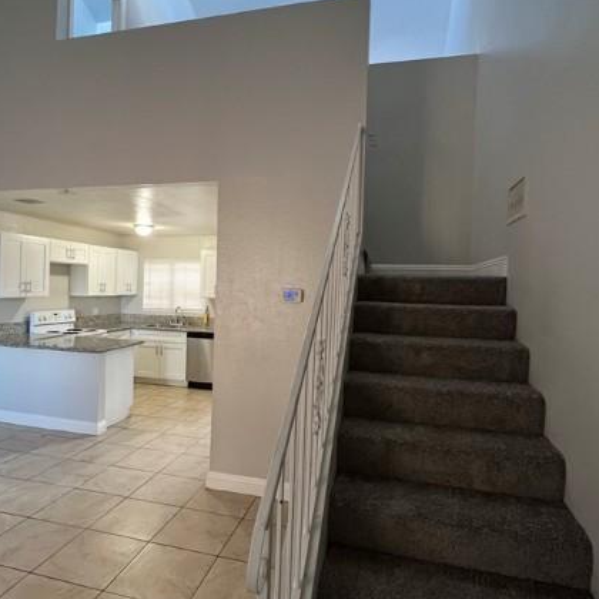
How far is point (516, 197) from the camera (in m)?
2.664
